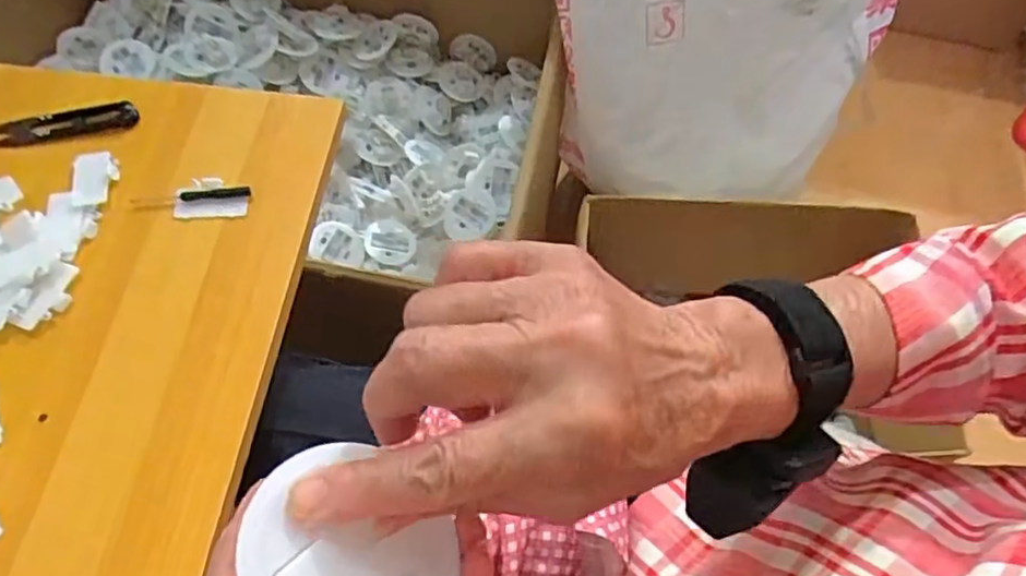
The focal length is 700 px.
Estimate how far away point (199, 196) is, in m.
0.458
